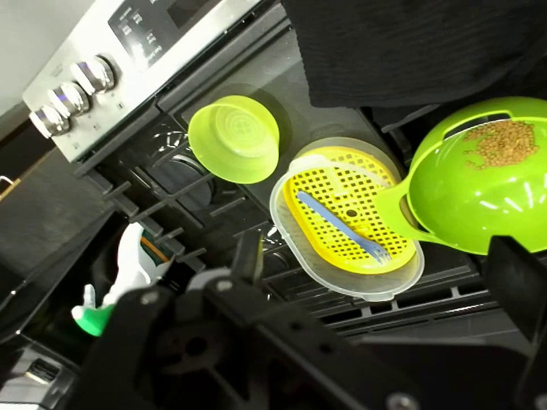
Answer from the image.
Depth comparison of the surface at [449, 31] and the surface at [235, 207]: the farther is the surface at [235, 207].
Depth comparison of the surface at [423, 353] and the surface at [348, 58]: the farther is the surface at [348, 58].
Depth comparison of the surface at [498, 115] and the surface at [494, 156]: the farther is the surface at [494, 156].
